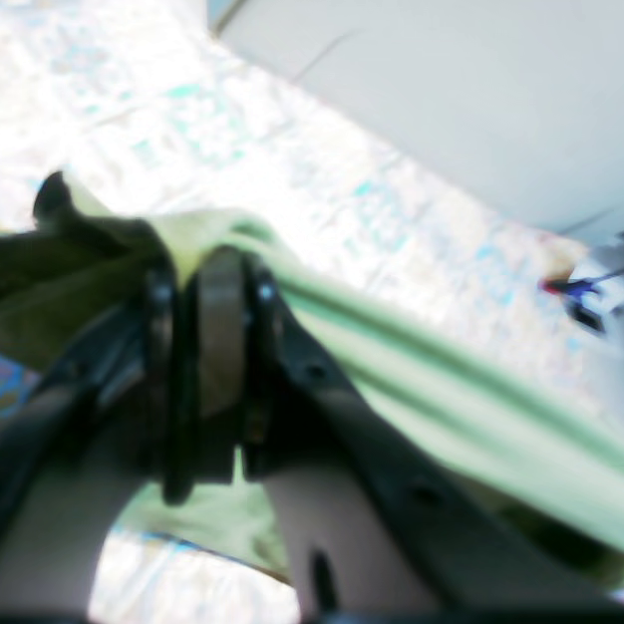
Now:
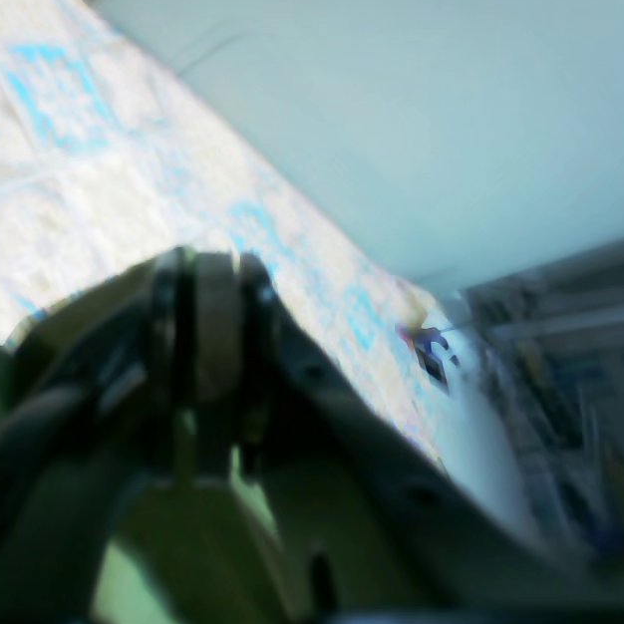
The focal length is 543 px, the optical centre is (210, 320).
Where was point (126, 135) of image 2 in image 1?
[257, 142]
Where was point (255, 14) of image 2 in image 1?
[361, 12]
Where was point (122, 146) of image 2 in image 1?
[255, 152]
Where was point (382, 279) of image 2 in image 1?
[519, 235]
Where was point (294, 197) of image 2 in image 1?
[417, 169]
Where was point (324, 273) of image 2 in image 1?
[454, 236]
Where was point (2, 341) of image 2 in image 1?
hidden
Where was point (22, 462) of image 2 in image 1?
on the gripper
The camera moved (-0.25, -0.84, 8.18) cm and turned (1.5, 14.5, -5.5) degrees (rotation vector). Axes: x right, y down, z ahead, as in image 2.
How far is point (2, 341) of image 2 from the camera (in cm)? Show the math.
In image 1: hidden, so can't triangulate
Depth ≈ 28.9 cm
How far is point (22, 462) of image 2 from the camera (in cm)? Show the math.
In image 1: it moves with the camera, so can't triangulate
Depth ≈ 6.6 cm
